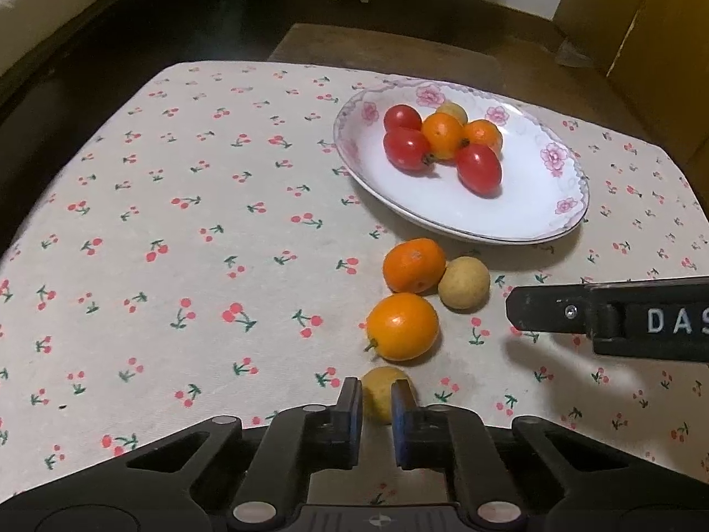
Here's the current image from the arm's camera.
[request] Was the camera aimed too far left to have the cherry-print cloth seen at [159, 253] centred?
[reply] no
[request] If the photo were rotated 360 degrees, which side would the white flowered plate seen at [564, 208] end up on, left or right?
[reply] right
